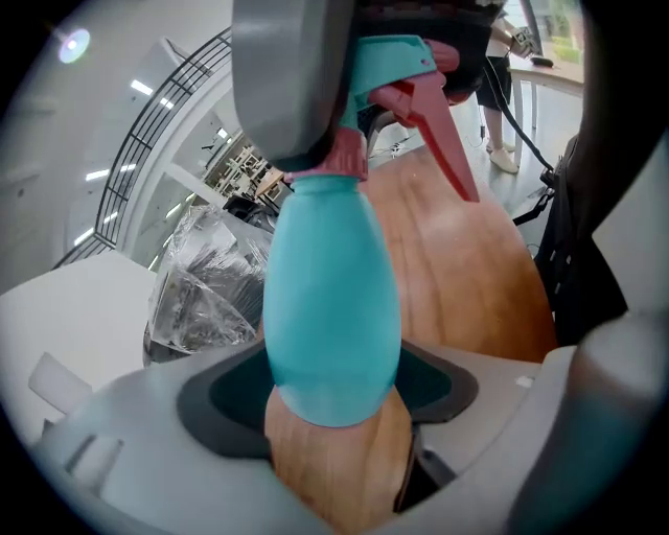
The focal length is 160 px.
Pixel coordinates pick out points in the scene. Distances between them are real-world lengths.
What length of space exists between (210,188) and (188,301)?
128.40 inches

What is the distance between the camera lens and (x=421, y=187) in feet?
0.949

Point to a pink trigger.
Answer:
(438, 135)

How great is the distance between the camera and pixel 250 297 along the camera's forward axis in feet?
1.829

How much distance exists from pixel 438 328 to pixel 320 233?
0.213 meters

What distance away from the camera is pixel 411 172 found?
0.325m

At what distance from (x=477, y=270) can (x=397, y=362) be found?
20.4 centimetres

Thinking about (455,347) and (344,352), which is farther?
(455,347)

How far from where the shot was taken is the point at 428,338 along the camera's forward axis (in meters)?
0.179

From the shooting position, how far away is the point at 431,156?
0.307m

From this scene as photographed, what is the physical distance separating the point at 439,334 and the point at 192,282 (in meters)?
0.567

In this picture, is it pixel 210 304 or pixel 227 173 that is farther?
pixel 227 173

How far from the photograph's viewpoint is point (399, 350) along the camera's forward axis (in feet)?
0.218

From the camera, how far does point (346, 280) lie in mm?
51

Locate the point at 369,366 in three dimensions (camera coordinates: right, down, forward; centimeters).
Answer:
(1.4, 4.1, 5.5)

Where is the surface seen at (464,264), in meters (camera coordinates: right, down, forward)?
(0.187, 0.002, 0.188)

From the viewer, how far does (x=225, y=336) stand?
498 mm

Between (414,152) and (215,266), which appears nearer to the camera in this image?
(414,152)
